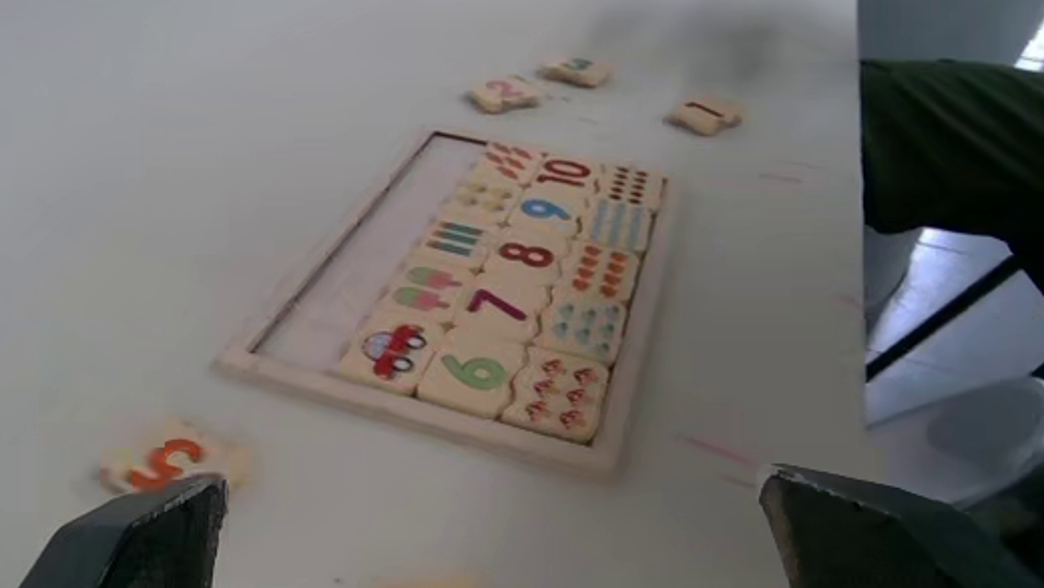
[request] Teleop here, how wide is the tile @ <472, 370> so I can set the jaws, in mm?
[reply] ~26 millimeters
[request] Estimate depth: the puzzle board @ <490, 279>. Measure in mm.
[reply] ~292 millimeters
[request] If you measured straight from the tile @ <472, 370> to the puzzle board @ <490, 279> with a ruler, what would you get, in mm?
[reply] ~52 millimeters
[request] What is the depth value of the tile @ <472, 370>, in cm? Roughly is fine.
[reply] ~25 centimeters
